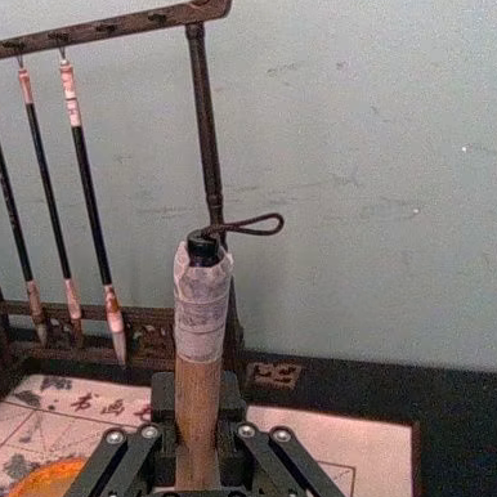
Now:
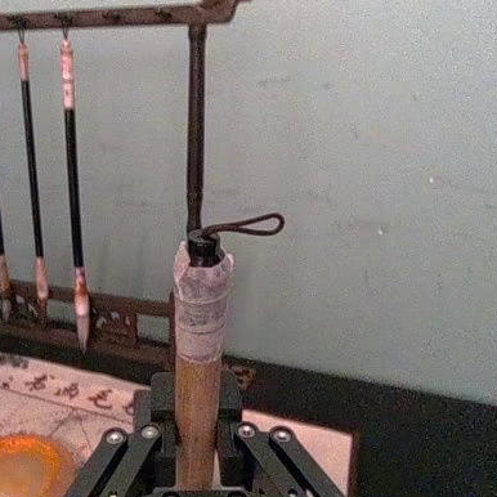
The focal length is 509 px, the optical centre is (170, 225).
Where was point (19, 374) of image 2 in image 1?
[64, 395]
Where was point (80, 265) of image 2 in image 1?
[108, 282]
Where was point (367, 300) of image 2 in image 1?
[410, 282]
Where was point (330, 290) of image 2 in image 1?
[369, 276]
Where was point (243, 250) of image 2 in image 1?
[272, 244]
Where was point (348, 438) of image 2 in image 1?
[406, 430]
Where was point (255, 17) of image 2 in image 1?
[257, 5]
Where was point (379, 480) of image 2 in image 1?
[446, 473]
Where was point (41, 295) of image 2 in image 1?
[74, 315]
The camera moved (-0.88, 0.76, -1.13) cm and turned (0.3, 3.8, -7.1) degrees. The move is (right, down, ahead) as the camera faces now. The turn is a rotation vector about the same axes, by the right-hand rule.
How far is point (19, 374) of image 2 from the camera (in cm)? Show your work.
In image 1: (64, 395)
Lens distortion: small
Corrected for the turn = (64, 395) rotated by (-0.3, -3.8, 7.1) degrees = (7, 384)
Shift in x = 7 - 19 = -12 px
Pixels from centre = 7 - 170 = -163 px
Depth = (focal length * move right - pixels from centre * move ahead) / shift = (509 * (-0.88) - (-163) * (-1.13)) / (-12) = (-447.92 - 184.19) / (-12) = -632.11 / (-12) = 52.7 cm
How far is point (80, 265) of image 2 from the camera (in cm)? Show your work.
In image 1: (108, 282)
Lens distortion: small
Corrected for the turn = (108, 282) rotated by (-0.3, -3.8, 7.1) degrees = (67, 275)
Shift in x = 67 - 80 = -13 px
Pixels from centre = 67 - 170 = -103 px
Depth = (focal length * move right - pixels from centre * move ahead) / shift = (509 * (-0.88) - (-103) * (-1.13)) / (-13) = (-447.92 - 116.39) / (-13) = -564.31 / (-13) = 43.4 cm
